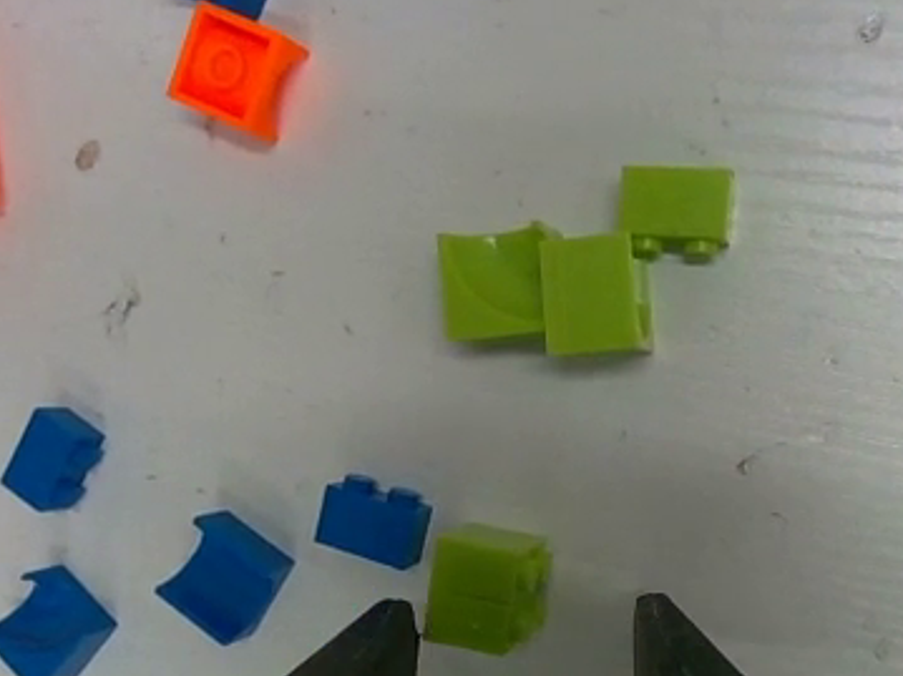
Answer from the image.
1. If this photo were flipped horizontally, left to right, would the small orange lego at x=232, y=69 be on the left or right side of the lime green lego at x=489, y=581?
right
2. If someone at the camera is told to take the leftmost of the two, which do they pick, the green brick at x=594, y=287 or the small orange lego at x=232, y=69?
the small orange lego
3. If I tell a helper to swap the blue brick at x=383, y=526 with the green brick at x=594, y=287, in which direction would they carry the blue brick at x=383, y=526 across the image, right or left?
right
